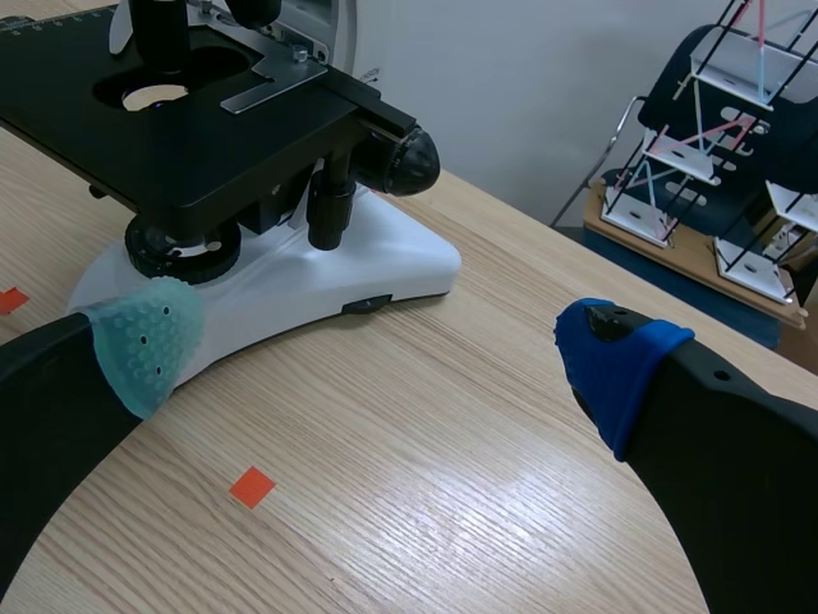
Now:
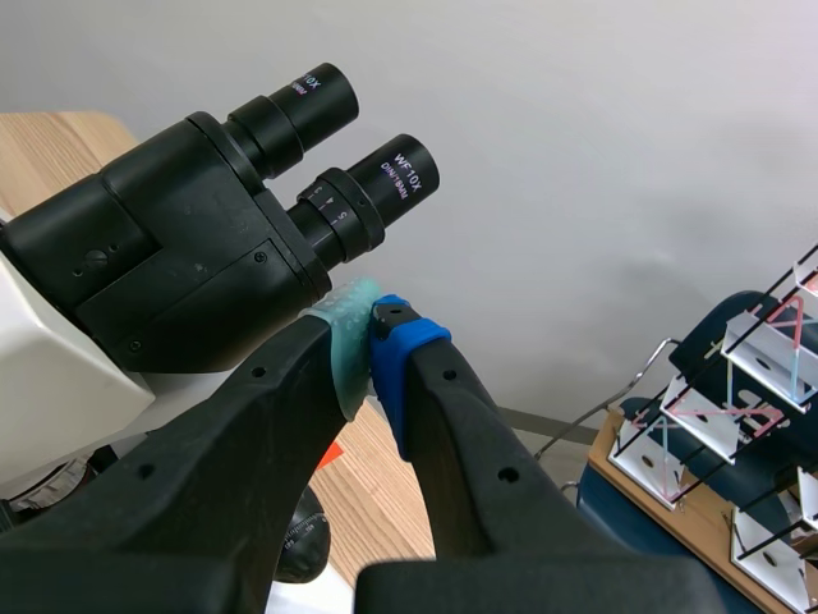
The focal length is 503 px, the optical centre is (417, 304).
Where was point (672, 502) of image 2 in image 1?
[664, 240]
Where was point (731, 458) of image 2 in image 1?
[711, 179]
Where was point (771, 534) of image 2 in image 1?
[742, 248]
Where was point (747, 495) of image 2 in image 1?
[721, 226]
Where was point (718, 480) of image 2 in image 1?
[695, 219]
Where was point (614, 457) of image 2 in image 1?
[606, 215]
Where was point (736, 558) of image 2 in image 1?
[724, 272]
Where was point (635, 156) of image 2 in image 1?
out of view
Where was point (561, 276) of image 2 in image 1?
[522, 65]
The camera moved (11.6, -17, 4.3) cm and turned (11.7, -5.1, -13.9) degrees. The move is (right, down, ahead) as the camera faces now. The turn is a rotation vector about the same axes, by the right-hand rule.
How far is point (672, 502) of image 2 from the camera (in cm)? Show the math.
Same point in image 1: (664, 240)
Lens distortion: small
With the camera's turn undone = (664, 240) rotated by (-11.7, 5.1, 13.9) degrees = (720, 412)
Disparity in y = 412 - 502 = -90 px
Pixels from centre = 412 - 304 = 108 px
Depth = (focal length * move down - pixels from centre * move ahead) / disparity = (503 * (-17) - 108 * 4.3) / (-90) = (-8551 - 464.4) / (-90) = -9015.4 / (-90) = 100.2 cm
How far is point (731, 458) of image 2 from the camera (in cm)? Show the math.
Same point in image 1: (711, 179)
Lens distortion: small
With the camera's turn undone = (711, 179) rotated by (-11.7, 5.1, 13.9) degrees = (779, 361)
Disparity in y = 361 - 458 = -97 px
Pixels from centre = 361 - 304 = 57 px
Depth = (focal length * move down - pixels from centre * move ahead) / disparity = (503 * (-17) - 57 * 4.3) / (-97) = (-8551 - 245.1) / (-97) = -8796.1 / (-97) = 90.7 cm
